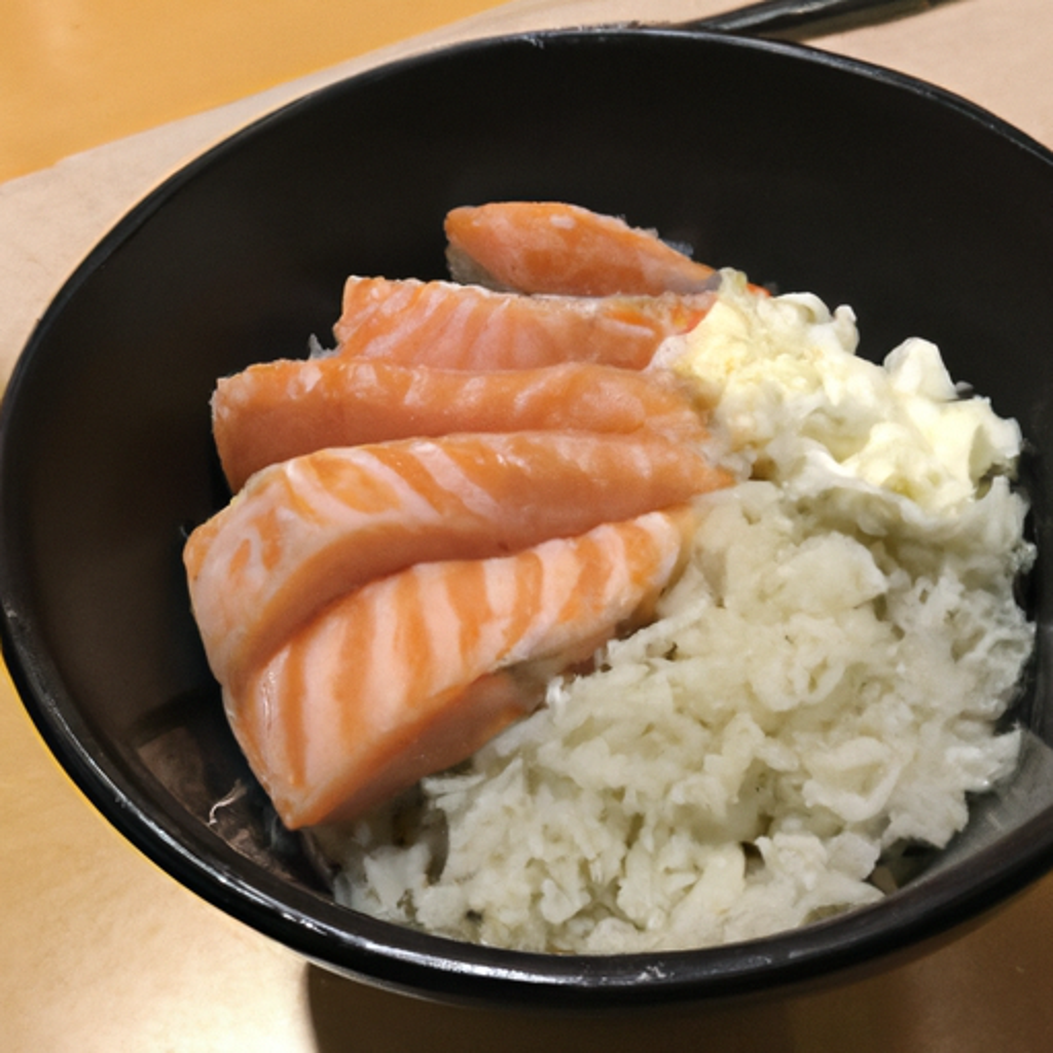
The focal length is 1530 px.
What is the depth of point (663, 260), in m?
0.28
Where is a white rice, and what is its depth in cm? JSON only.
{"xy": [751, 673], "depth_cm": 22.5}
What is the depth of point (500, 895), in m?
0.22
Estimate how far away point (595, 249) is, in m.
0.28
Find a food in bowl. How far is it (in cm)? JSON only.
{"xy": [675, 663], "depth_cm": 22.8}
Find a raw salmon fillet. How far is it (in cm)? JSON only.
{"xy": [410, 519], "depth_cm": 22.9}
